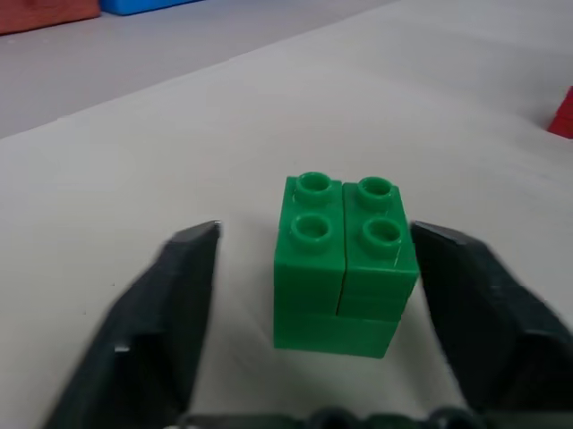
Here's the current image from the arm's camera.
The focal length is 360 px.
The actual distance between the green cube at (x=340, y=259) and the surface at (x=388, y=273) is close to 1 centimetre.
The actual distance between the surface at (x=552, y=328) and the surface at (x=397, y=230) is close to 3 centimetres.
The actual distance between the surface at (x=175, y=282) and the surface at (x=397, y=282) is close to 5 centimetres.
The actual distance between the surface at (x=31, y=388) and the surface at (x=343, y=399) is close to 8 centimetres.
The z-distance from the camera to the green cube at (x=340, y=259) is 8 centimetres.
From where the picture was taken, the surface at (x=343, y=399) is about 9 centimetres away.
